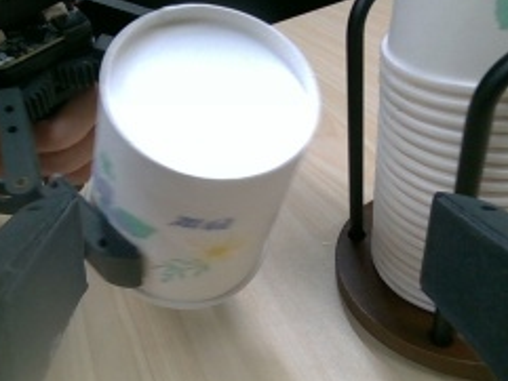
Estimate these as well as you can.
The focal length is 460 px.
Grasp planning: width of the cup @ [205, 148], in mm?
49

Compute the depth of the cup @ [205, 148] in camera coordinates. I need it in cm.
10.5

